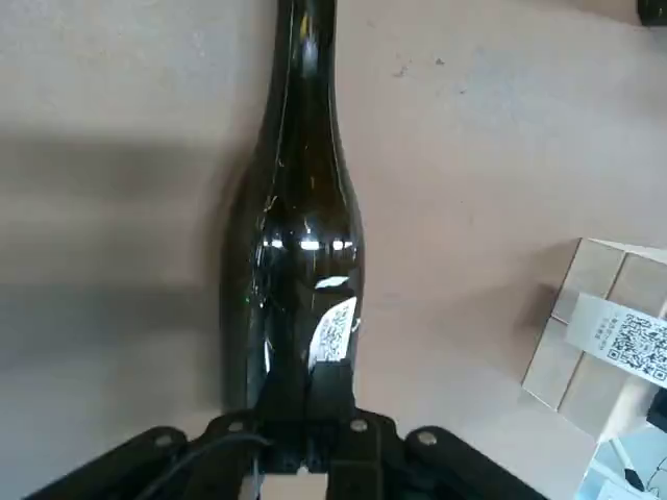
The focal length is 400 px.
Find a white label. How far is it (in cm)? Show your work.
Position in the image: (621, 335)
Opposite edges: (614, 364), (634, 310)
Size in the image = √((634 − 614)² + (364 − 310)²) = 58 px
True size ≈ 5.1 cm
Distance from the camera = focal length × true size ÷ size in the image = 400 × 5.1 ÷ 58 = 35.2 cm
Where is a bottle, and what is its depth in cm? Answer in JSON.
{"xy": [297, 275], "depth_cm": 20.1}
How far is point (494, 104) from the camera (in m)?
0.32
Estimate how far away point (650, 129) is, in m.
0.44
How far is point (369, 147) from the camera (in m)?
0.28
